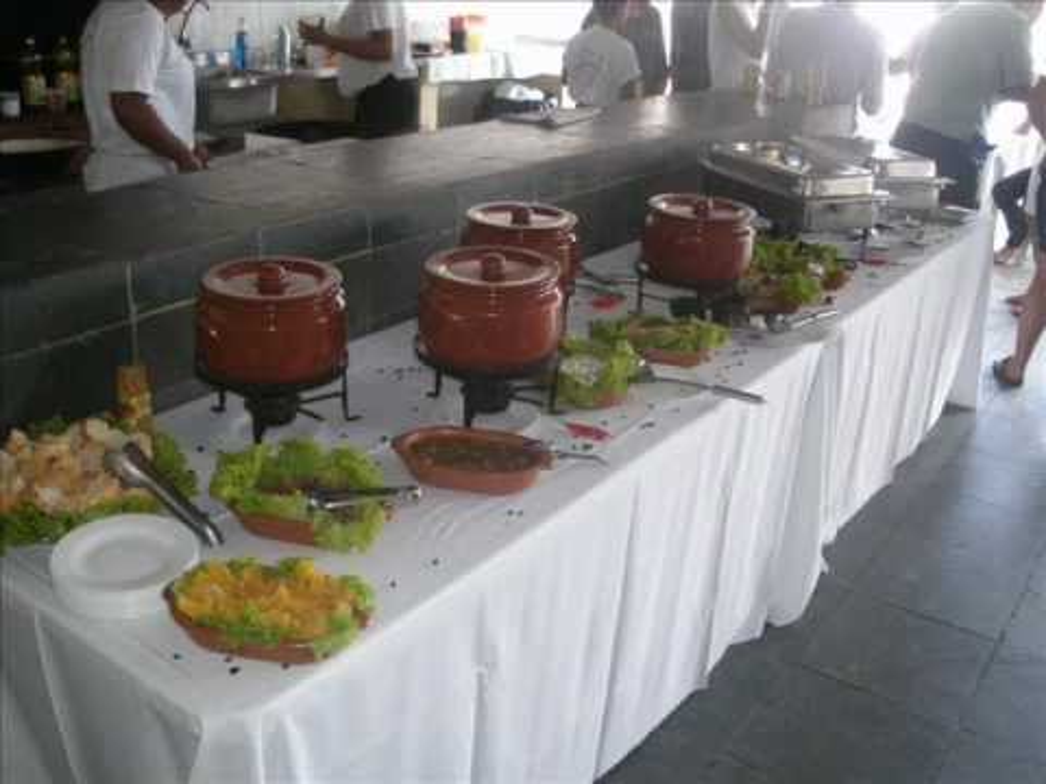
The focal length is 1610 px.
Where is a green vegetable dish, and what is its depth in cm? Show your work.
Location: (293, 482)
Edge pixels: (216, 469), (386, 512)
Span in the image = sqrt((386 - 216)^2 + (512 - 469)^2) = 175 px
Real span: about 26.5 cm
Distance = focal length * real span / span in the image = 1610 * 26.5 / 175 = 243.8 cm
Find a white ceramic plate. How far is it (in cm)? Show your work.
Location: (120, 565)
Edge pixels: (55, 584), (197, 543)
Span in the image = sqrt((197 - 55)^2 + (584 - 543)^2) = 148 px
Real span: about 20.8 cm
Distance = focal length * real span / span in the image = 1610 * 20.8 / 148 = 226.3 cm
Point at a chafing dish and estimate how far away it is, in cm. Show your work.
Location: (794, 186)
Edge pixels: (704, 162), (879, 210)
Span in the image = sqrt((879 - 704)^2 + (210 - 162)^2) = 181 px
Real span: about 43.9 cm
Distance = focal length * real span / span in the image = 1610 * 43.9 / 181 = 390.5 cm
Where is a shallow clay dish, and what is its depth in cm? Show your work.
Location: (473, 473)
Edge pixels: (393, 447), (550, 464)
Span in the image = sqrt((550 - 393)^2 + (464 - 447)^2) = 158 px
Real span: about 25.1 cm
Distance = focal length * real span / span in the image = 1610 * 25.1 / 158 = 255.8 cm
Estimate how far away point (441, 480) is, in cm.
254.6
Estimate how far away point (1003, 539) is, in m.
4.163
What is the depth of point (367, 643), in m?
2.204
